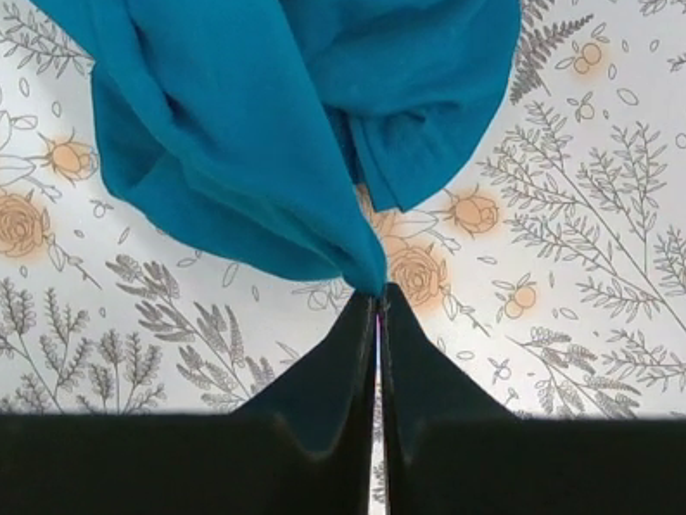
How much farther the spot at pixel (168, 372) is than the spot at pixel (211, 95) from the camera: 9.2 centimeters.
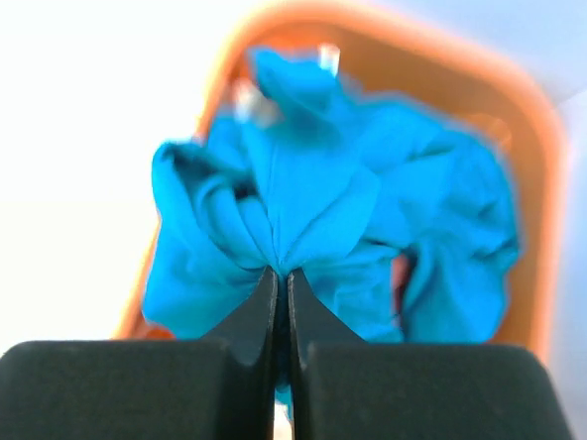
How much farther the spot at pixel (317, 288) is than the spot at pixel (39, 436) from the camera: 12.1 centimeters.
